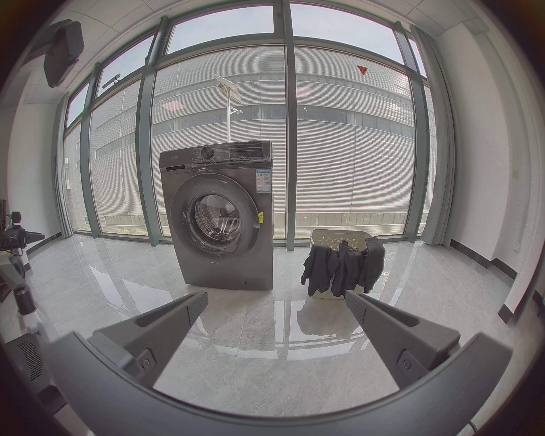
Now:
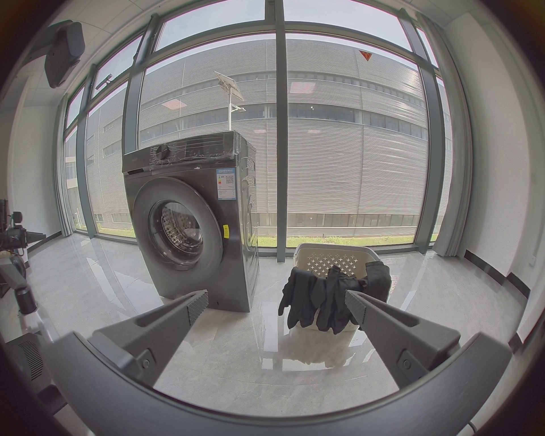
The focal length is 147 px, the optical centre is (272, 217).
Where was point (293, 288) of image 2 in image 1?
[314, 260]
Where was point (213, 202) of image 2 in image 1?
[252, 194]
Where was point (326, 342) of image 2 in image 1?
[339, 307]
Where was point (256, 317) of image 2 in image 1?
[276, 295]
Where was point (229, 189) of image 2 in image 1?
[265, 185]
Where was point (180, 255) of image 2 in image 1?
[213, 243]
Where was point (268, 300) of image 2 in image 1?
[284, 281]
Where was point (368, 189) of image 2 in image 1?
[360, 188]
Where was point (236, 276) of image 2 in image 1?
[265, 256]
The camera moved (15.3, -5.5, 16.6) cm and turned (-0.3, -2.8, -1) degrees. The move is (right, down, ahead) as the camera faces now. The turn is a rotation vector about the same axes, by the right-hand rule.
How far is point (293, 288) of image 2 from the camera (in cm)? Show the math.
Same point in image 1: (314, 260)
Lens distortion: small
Without the rotation = (314, 260) rotated by (0.3, 2.8, 1) degrees = (321, 261)
Parallax in x = 321 - 293 = 28 px
Pixels from centre = 321 - 272 = 49 px
Depth = (focal length × move right - pixels from centre × move ahead) / parallax = (147 × 15.3 - 49 × 16.6) / 28 = (2249.1 - 813.4) / 28 = 1435.7 / 28 = 51.3 cm
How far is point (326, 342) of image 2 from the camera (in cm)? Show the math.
Same point in image 1: (339, 307)
Lens distortion: too large to triangulate
Depth by eye ≈ 51.4 cm
